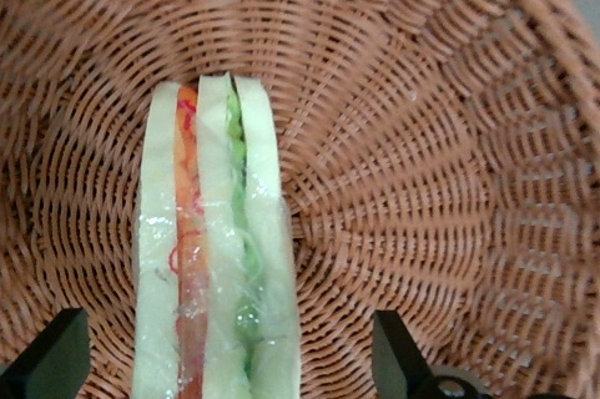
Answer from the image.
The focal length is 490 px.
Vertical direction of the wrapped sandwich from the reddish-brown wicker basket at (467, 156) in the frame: down
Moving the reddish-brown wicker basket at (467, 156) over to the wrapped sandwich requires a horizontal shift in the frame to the left.
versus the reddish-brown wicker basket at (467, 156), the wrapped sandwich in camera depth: closer
